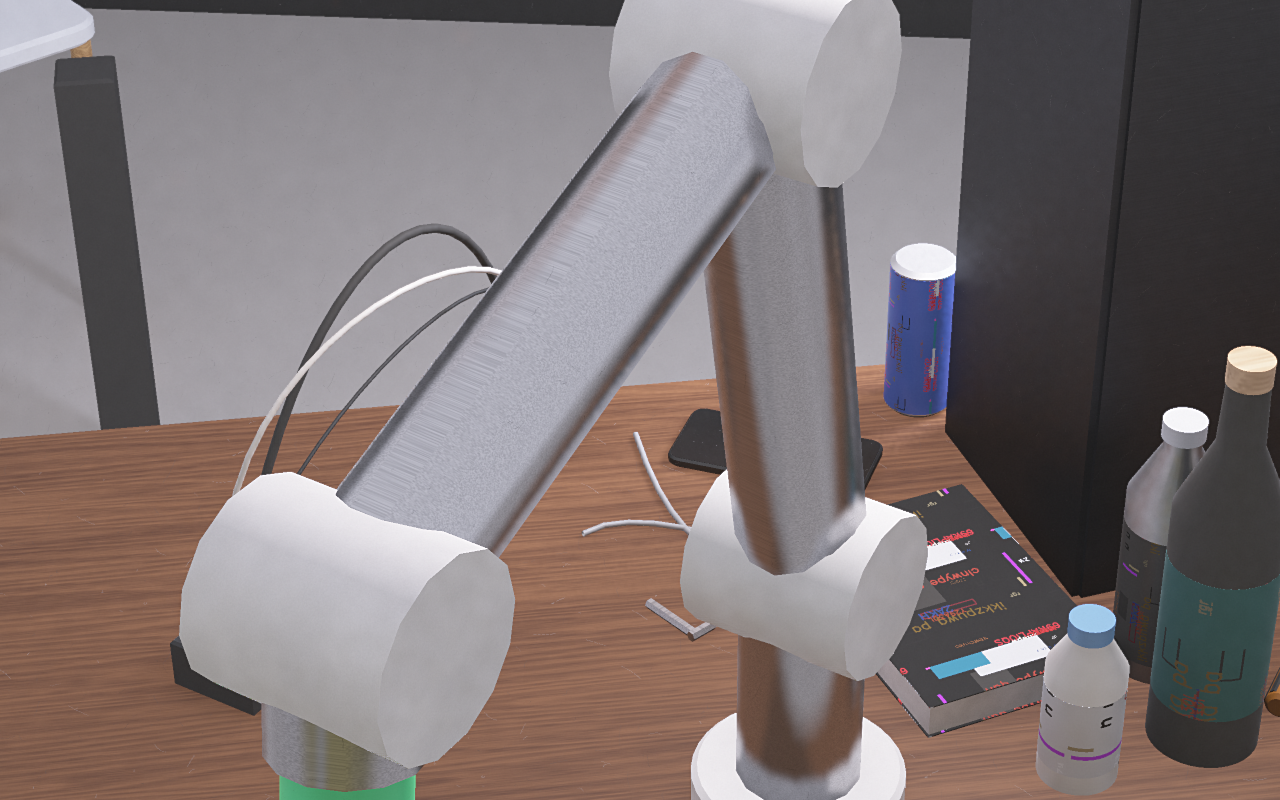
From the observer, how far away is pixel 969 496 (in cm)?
207.3

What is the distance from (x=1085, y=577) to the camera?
2.00 metres

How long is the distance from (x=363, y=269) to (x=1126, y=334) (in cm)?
52.4

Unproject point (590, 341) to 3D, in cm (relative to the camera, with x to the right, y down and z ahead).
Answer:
(-2.4, -2.8, 134.2)

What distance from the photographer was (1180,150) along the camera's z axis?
1824mm

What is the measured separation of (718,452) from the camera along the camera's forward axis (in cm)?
215.7

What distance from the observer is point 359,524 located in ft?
4.18

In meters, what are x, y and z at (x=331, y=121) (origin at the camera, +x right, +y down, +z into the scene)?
(-0.486, -0.439, 4.373)

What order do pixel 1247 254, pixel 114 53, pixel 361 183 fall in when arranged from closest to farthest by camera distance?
pixel 1247 254 < pixel 361 183 < pixel 114 53

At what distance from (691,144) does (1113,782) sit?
0.66m

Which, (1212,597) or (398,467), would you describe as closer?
(398,467)

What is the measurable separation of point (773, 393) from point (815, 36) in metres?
0.25

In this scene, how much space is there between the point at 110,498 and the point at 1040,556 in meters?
0.71

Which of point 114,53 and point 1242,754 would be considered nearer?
point 1242,754

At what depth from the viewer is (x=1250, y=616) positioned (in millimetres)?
1789

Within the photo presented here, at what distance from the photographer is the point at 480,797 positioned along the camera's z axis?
1838 mm

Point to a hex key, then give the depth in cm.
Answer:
(679, 622), 198.1 cm

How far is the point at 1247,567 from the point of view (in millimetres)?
1765
